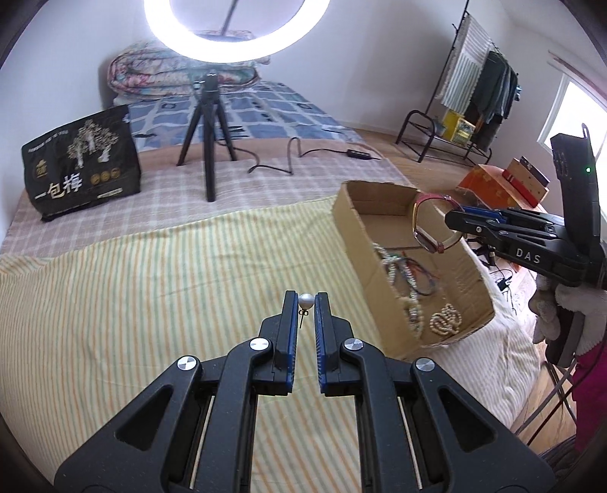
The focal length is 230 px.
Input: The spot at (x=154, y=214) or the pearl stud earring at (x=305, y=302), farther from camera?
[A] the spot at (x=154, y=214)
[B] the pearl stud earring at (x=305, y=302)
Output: [A] the spot at (x=154, y=214)
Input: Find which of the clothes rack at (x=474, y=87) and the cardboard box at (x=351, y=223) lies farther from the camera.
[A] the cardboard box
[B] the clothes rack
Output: [B] the clothes rack
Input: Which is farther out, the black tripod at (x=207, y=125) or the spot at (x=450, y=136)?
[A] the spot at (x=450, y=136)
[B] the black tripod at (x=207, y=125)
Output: [A] the spot at (x=450, y=136)
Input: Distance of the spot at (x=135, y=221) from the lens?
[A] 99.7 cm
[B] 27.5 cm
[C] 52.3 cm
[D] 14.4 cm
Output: [B] 27.5 cm
